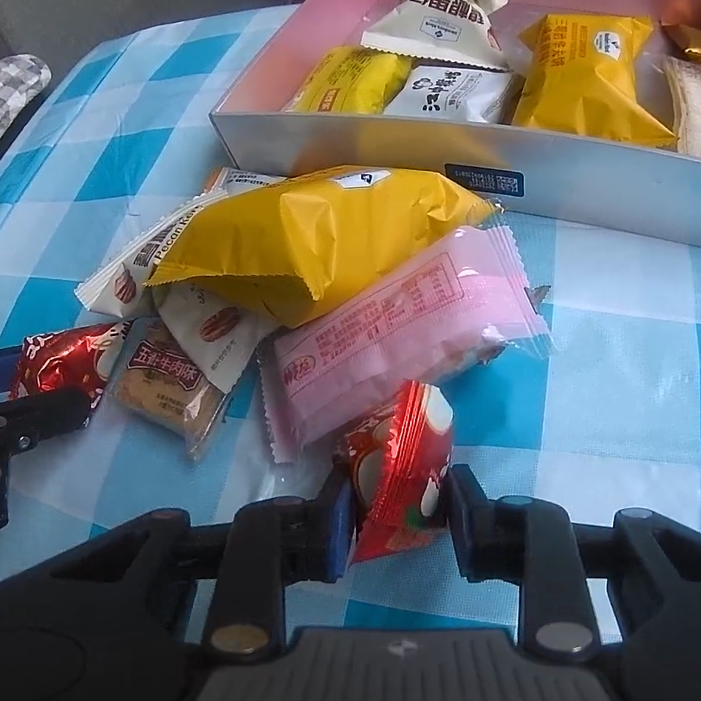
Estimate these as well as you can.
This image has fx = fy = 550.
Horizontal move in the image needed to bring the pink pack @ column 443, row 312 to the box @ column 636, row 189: right.
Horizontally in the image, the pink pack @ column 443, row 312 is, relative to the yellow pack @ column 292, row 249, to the right.
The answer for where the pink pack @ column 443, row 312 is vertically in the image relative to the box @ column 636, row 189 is down.
